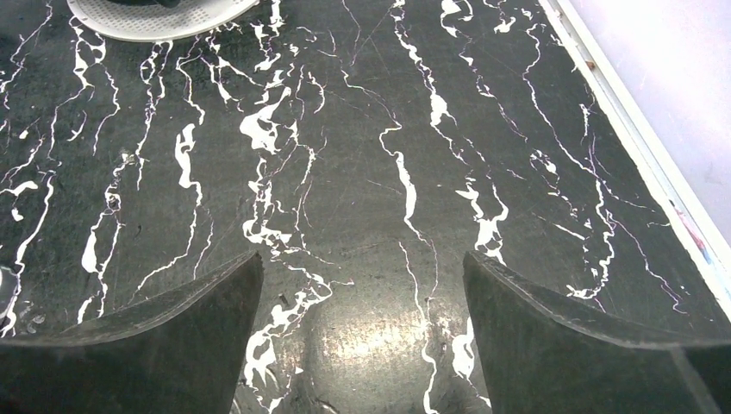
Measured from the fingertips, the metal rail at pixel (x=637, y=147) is 21.7 cm away.
